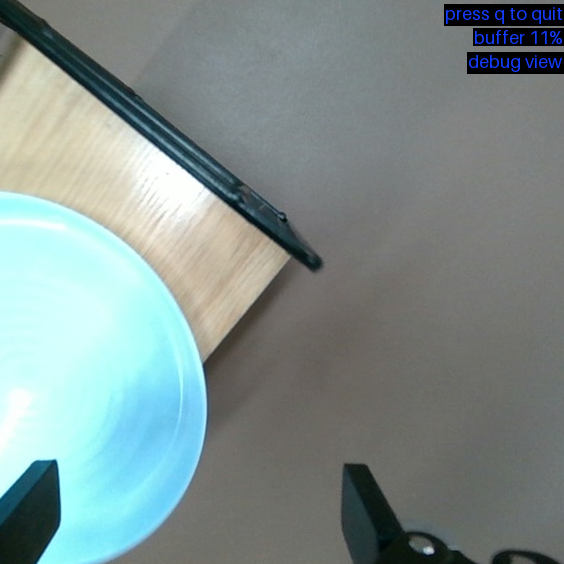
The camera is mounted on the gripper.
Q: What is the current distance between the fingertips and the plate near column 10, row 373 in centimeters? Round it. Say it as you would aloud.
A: twelve centimetres
